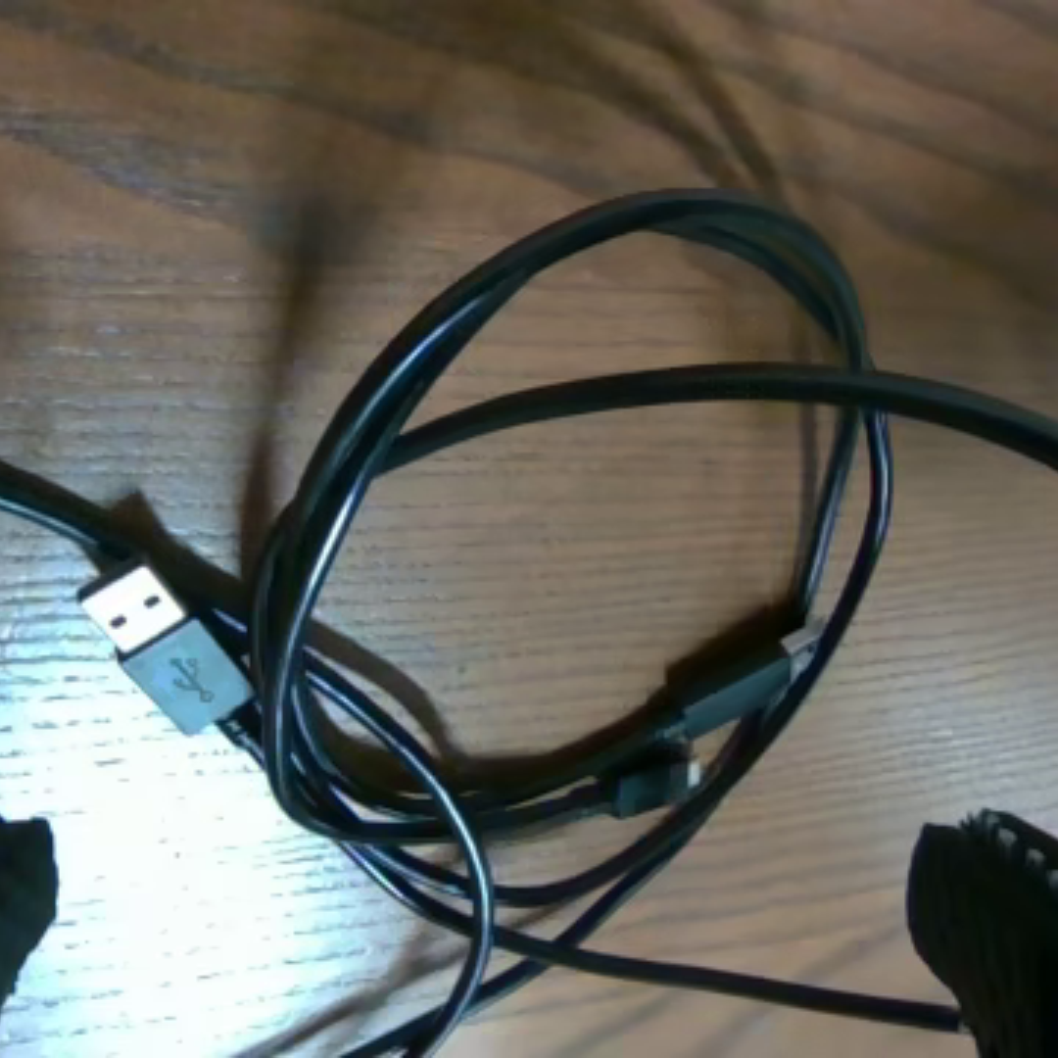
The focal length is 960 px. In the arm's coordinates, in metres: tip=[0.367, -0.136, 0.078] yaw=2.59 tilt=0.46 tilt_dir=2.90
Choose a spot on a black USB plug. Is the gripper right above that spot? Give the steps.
Black USB plug: pixel (171, 656)
Where the gripper would land: (321, 639)
Offset right in the image ~ -0.020 m
Offset up in the image ~ -0.008 m
Image right, in the arm's axes = (cos(yaw), sin(yaw)) = (cos(2.59), sin(2.59)) = (-0.852, 0.524)
Image up, in the arm's axes = (-sin(yaw), cos(yaw)) = (-0.524, -0.852)
Move = offset right * image right + offset up * image up = -0.020 * (-0.852, 0.524) + (-0.008) * (-0.524, -0.852) = (0.021, -0.004) m
Goal = tip + move = (0.367, -0.136) + (0.021, -0.004) = (0.388, -0.140) m
Length of the move = sqrt(0.021**2 + (-0.004)**2) = 0.021 m
Lined up (within 0.02 m)? 0.021 >= 0.02, so no
